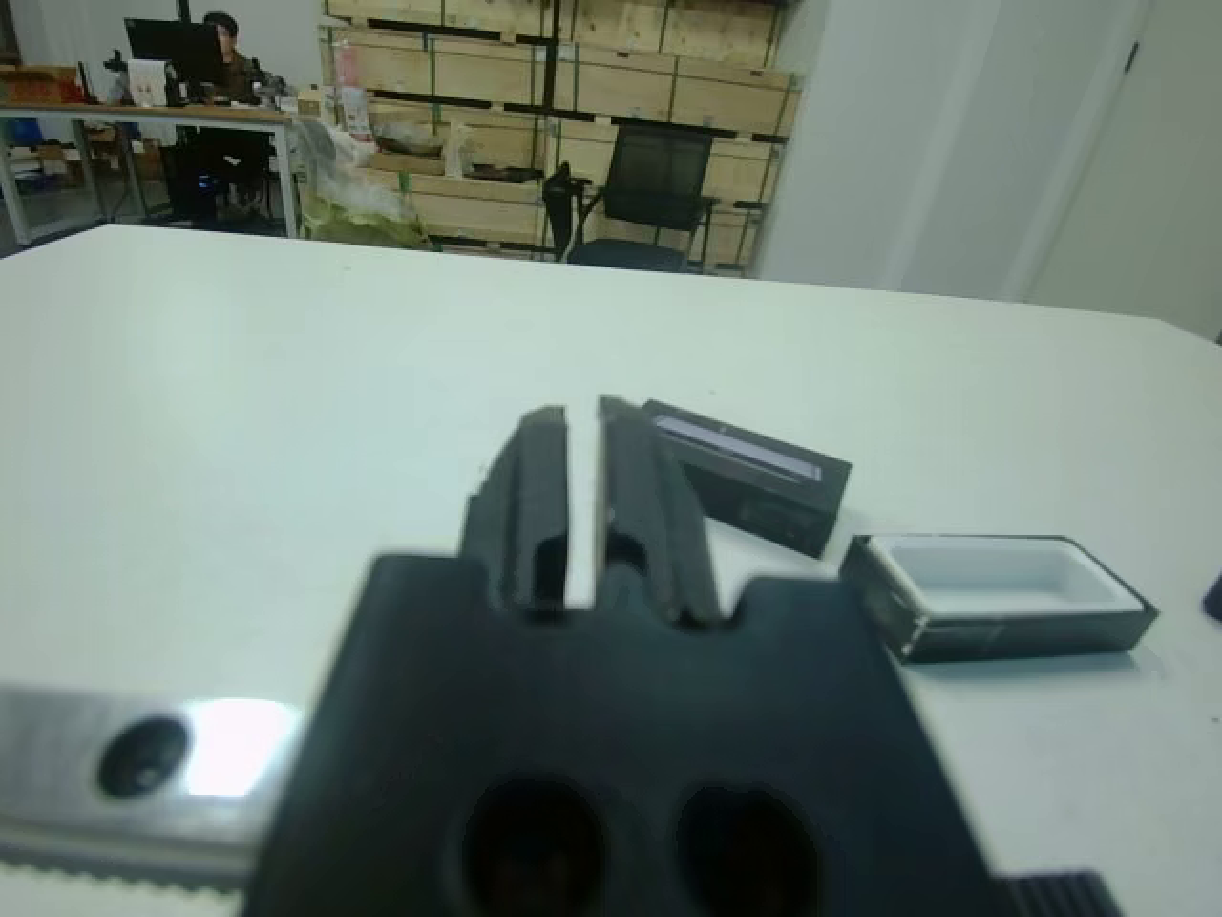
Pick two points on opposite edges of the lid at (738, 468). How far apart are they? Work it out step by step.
Actual size ≈ 4.9 cm
Opposite edges: (721, 520), (751, 431)
Size in pixels = √((751 - 721)² + (520 - 431)²) = 94 px
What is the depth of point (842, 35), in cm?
229.9
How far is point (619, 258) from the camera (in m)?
2.438
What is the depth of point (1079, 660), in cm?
22.4
